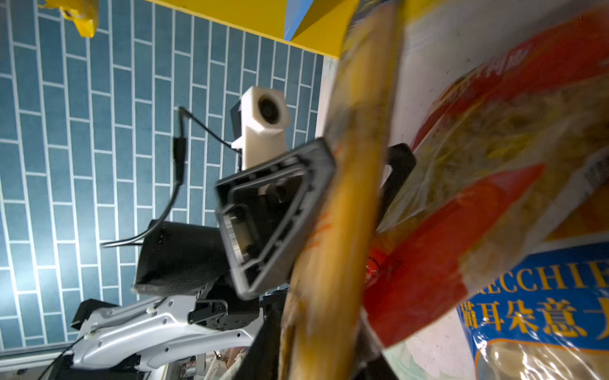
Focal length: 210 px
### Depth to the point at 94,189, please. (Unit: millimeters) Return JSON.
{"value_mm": 526}

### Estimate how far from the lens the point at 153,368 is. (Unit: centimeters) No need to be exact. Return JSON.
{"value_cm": 31}

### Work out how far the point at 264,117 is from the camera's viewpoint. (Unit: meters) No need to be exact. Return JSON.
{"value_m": 0.15}

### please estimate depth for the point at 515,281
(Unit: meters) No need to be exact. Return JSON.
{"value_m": 0.13}

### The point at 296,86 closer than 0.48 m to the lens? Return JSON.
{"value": false}

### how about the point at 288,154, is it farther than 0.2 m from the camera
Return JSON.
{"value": false}

